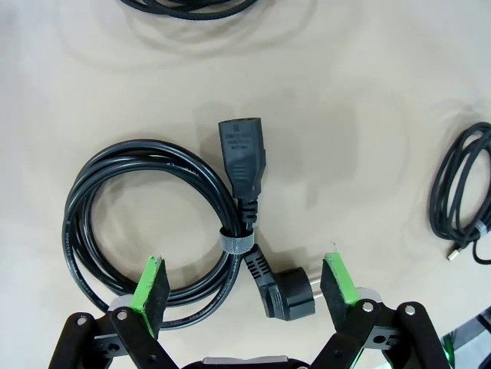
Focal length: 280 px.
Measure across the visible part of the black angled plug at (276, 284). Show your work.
Physical size: about 3.4 cm
Opposite edges: (259, 291), (305, 273)
Size in the image = sqrt((305 - 259)^2 + (291 - 273)^2) = 49 px
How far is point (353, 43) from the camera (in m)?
0.157
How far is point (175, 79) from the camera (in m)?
0.152
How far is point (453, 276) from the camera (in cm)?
24.9
